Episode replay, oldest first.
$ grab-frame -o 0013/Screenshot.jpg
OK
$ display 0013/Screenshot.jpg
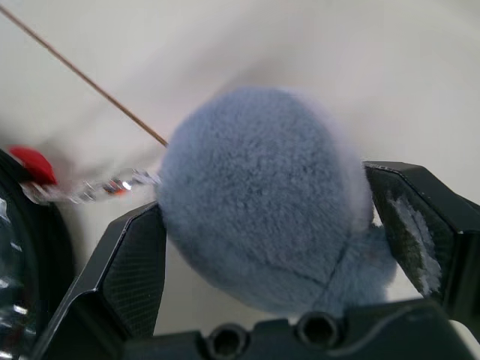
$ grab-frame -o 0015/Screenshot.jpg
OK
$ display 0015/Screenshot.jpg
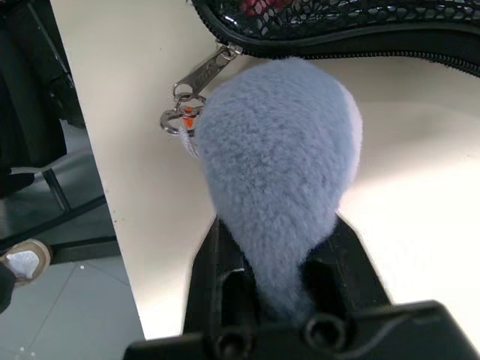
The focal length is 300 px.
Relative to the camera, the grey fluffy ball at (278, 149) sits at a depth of 6.1cm.
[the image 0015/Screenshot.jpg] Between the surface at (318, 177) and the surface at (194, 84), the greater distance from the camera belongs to the surface at (194, 84).
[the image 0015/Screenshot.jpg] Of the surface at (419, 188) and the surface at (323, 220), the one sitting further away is the surface at (419, 188).
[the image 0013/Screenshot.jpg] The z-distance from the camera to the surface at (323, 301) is 7.5cm.
